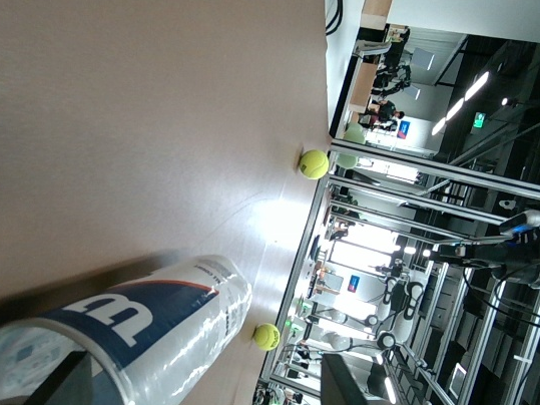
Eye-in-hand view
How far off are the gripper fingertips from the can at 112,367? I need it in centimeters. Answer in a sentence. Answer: The can at 112,367 sits 3.9 centimeters from the gripper's fingertips.
